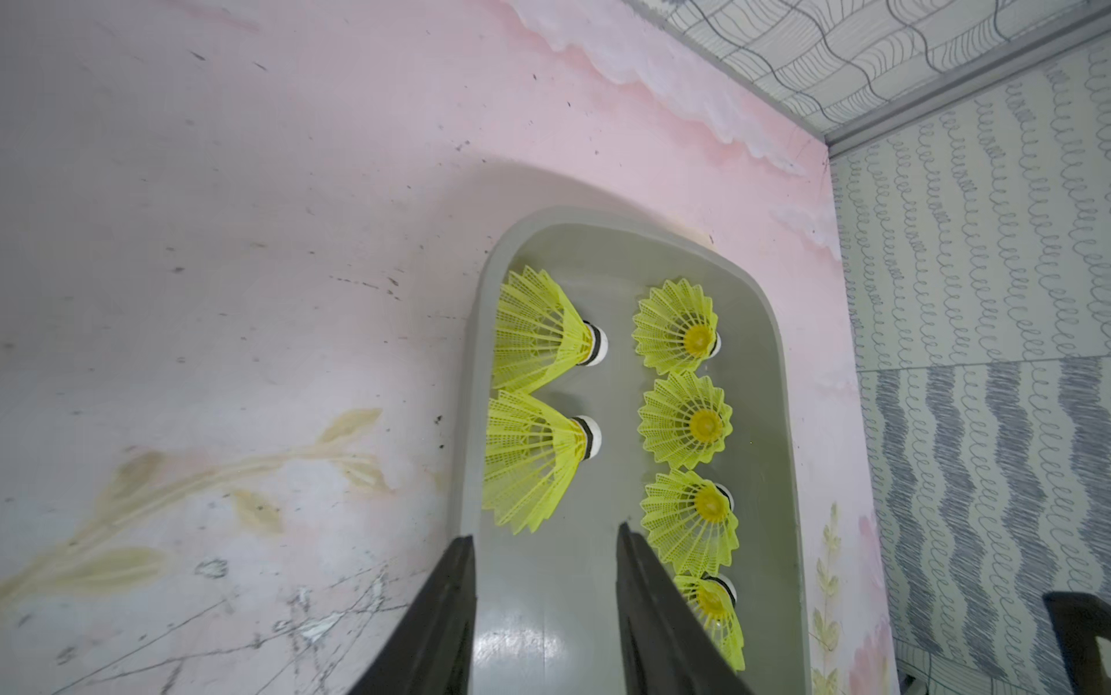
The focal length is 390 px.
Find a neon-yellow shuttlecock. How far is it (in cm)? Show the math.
Position in the image: (538, 442)
Endpoints: (508, 523), (550, 408)
Size in the image = sqrt((550 - 508)^2 + (523 - 408)^2) = 122 px
Physical size: about 5.8 cm
Depth = focal length * physical size / size in the image = 390 * 5.8 / 122 = 18.5 cm
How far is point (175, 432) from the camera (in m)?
0.16
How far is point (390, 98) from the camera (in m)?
0.22
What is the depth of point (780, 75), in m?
0.49
